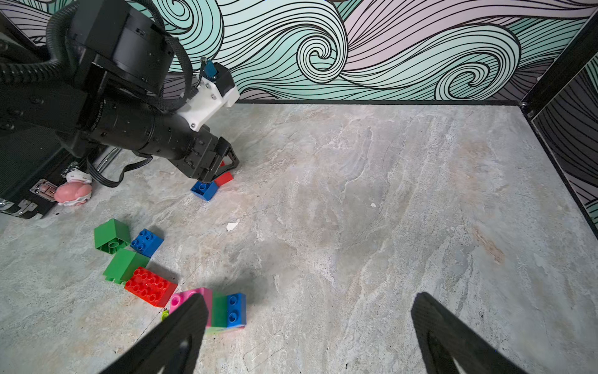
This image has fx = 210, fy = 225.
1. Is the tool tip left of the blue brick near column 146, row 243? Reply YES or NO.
NO
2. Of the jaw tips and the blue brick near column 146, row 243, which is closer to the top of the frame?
the blue brick near column 146, row 243
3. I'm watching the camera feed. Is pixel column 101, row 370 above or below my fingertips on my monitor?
below
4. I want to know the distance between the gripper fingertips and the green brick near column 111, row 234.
404 millimetres
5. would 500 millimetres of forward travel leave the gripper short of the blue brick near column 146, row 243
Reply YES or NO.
NO
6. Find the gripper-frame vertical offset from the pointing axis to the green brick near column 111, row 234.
133 millimetres down
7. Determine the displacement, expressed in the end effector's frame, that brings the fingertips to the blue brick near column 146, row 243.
260 millimetres left, 145 millimetres down, 202 millimetres forward
